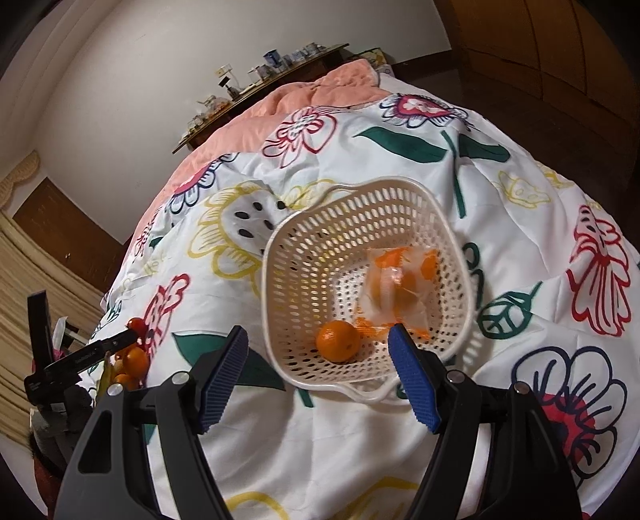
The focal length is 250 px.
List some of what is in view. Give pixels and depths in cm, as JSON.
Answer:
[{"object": "basket", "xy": [400, 199], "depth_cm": 21.4}]

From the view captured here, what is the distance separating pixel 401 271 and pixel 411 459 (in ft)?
0.456

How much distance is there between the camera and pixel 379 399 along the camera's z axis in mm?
139

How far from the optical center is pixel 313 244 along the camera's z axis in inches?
10.23

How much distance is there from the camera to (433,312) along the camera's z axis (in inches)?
7.29

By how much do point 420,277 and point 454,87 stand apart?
2.638 m

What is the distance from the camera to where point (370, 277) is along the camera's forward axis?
0.207 m

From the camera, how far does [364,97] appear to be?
60.3 centimetres

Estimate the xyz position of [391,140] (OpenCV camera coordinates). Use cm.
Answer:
(10.4, -17.6, 30.8)

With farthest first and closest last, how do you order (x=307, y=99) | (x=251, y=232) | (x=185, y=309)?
(x=307, y=99)
(x=251, y=232)
(x=185, y=309)

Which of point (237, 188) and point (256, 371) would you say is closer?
point (256, 371)

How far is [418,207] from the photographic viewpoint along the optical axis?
0.203 metres

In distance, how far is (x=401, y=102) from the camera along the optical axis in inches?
16.94

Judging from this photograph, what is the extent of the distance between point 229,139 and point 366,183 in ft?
2.353

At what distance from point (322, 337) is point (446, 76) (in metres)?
3.126

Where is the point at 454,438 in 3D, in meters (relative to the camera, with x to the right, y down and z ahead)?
(0.036, 0.047, 0.046)

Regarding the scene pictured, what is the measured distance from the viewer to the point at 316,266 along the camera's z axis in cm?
27.3

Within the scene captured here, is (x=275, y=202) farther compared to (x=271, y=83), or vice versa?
(x=271, y=83)
